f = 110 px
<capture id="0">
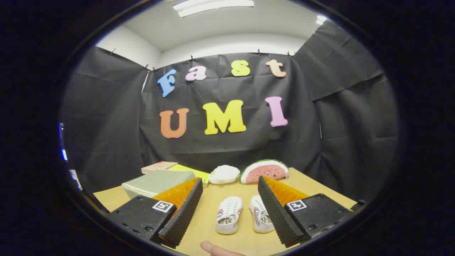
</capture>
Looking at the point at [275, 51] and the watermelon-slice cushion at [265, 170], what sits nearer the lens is the watermelon-slice cushion at [265, 170].
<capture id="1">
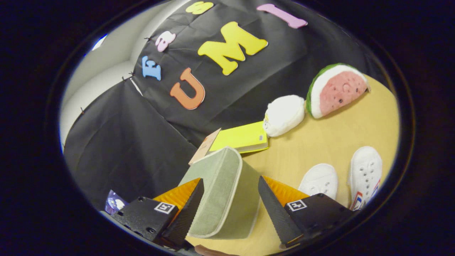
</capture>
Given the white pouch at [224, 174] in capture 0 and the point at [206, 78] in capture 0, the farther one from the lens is the point at [206, 78] in capture 0.
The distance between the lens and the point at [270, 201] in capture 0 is 8.8 centimeters.
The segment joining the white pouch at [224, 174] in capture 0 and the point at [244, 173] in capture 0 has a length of 11.7 centimeters.
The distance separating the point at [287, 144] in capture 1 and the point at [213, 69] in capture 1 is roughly 60.4 centimeters.
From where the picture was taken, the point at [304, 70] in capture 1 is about 40.8 centimeters away.
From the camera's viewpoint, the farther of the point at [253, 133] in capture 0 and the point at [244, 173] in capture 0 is the point at [253, 133] in capture 0.
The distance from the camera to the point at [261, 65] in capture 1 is 48.3 centimeters.
